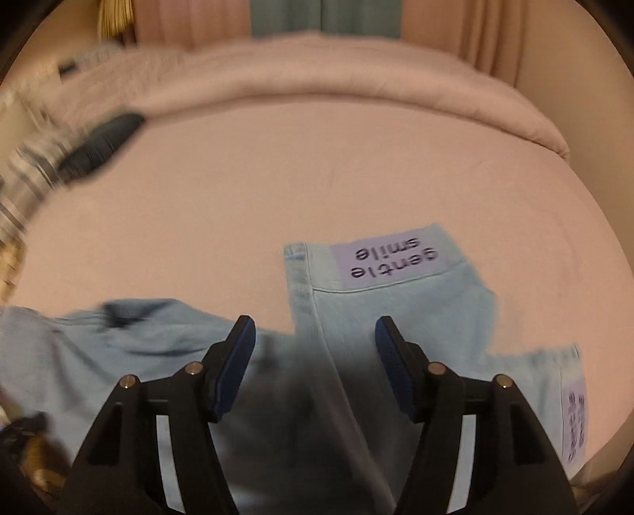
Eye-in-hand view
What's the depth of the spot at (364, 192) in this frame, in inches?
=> 10.1 inches
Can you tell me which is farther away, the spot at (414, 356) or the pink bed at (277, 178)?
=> the pink bed at (277, 178)
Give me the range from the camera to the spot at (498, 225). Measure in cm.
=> 22.4 centimetres
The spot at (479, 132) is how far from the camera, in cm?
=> 37.7 centimetres
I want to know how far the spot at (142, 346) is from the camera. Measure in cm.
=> 13.4 centimetres
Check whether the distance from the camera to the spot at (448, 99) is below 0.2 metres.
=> no
